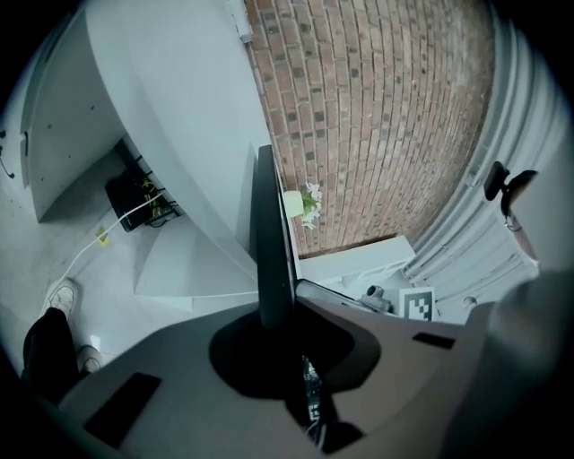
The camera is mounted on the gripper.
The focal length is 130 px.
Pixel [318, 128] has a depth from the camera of 20.2 inches.
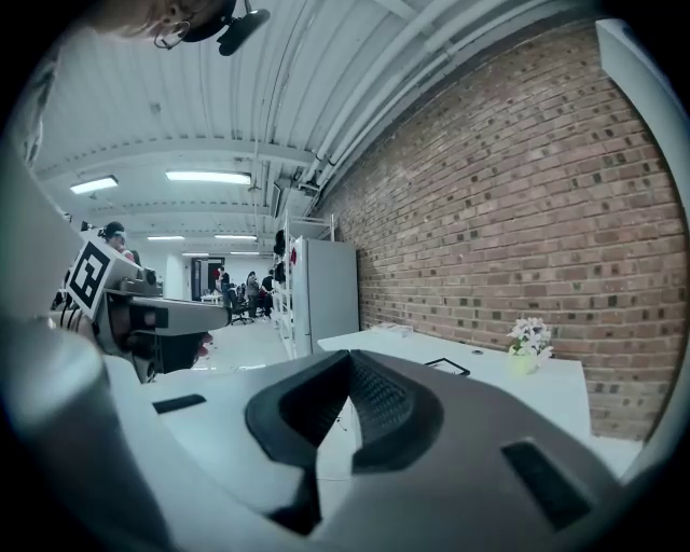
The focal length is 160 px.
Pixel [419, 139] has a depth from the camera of 37.2 inches.
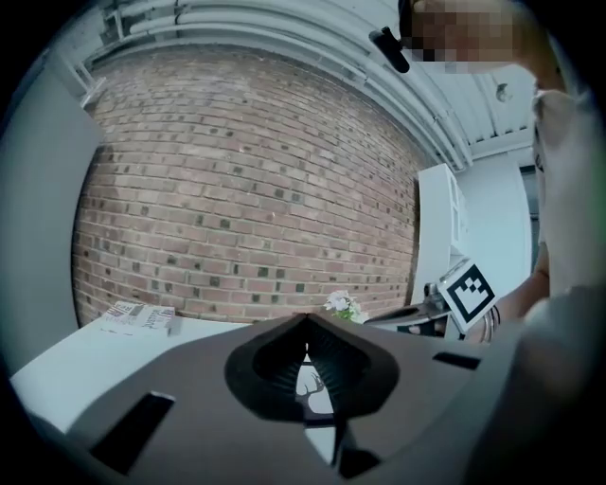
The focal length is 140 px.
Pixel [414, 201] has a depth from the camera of 40.8 inches.
